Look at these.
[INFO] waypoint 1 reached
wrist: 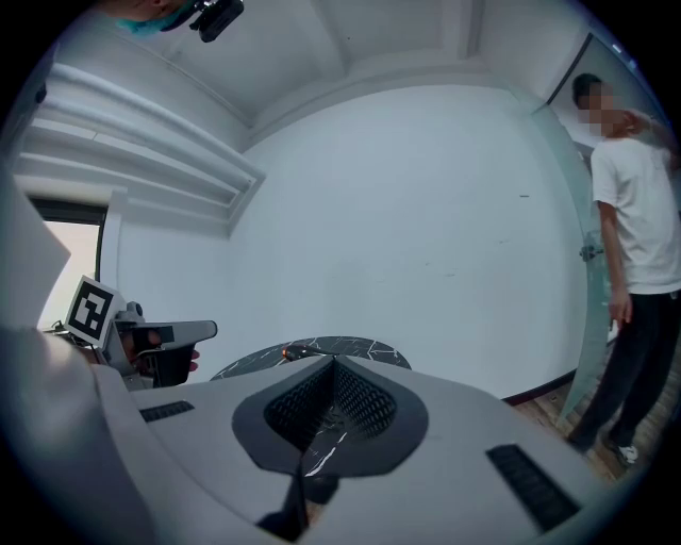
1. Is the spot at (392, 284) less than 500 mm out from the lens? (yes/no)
No.
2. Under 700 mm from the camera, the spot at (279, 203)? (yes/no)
No.
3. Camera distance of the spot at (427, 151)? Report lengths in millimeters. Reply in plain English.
Roughly 766 mm.
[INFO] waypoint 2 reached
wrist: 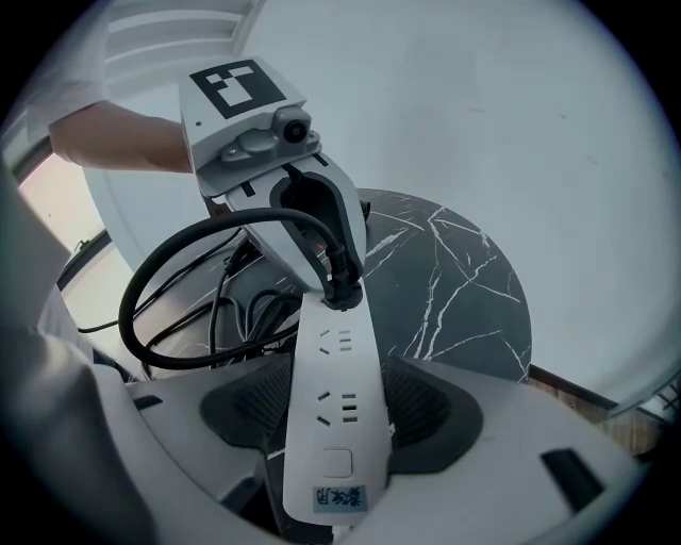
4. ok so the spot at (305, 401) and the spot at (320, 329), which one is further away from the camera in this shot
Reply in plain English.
I'd go with the spot at (320, 329).
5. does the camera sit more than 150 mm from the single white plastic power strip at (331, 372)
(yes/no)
No.
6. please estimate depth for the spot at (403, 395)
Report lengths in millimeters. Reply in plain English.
The camera is 63 mm from the spot at (403, 395).
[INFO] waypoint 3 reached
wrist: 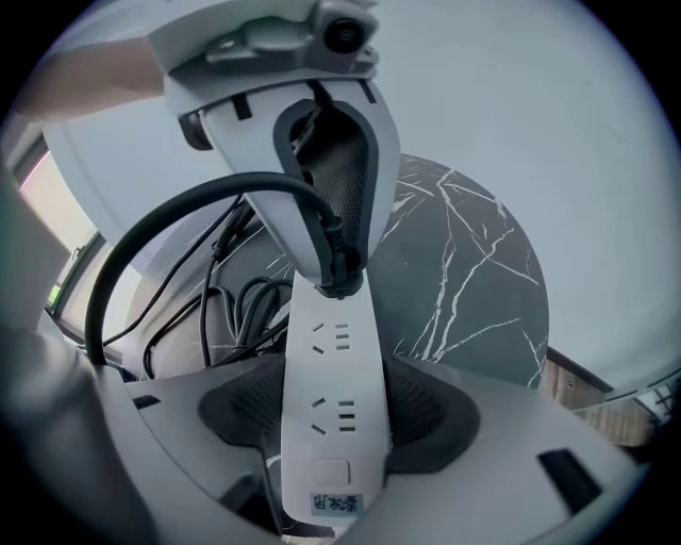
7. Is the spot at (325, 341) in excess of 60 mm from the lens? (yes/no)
Yes.
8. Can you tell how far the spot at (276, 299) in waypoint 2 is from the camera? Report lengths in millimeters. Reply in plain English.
166 mm, roughly.
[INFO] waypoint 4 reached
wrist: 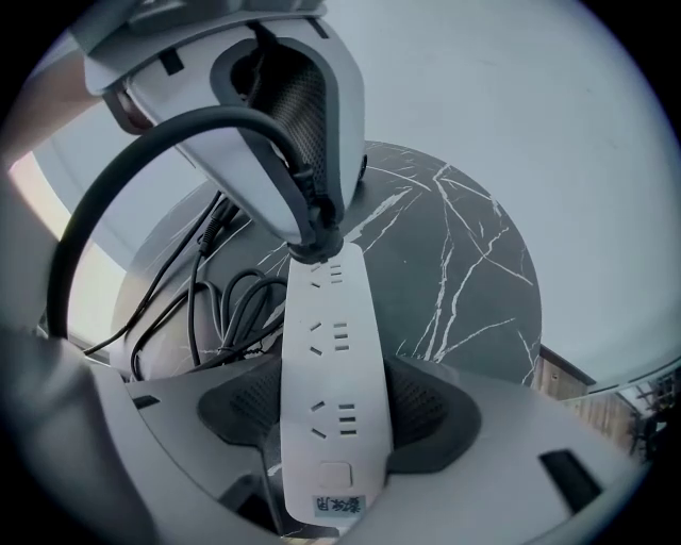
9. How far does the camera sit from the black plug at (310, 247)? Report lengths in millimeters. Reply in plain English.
Somewhere near 80 mm.
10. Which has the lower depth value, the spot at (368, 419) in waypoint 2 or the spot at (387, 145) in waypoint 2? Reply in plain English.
The spot at (368, 419) in waypoint 2 is closer.
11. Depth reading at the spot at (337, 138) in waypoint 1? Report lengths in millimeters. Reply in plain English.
That's 923 mm.
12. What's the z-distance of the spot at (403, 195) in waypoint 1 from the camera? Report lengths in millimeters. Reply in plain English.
Roughly 819 mm.
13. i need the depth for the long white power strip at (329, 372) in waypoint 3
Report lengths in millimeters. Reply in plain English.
It's 80 mm away.
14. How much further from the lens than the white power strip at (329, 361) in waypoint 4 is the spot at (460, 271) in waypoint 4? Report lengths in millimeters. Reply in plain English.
The spot at (460, 271) in waypoint 4 sits 53 mm further back.
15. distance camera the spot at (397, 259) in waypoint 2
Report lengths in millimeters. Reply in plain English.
The spot at (397, 259) in waypoint 2 sits about 215 mm away.
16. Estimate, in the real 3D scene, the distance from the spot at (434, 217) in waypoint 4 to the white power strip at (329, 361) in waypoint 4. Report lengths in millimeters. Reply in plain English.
About 197 mm apart.
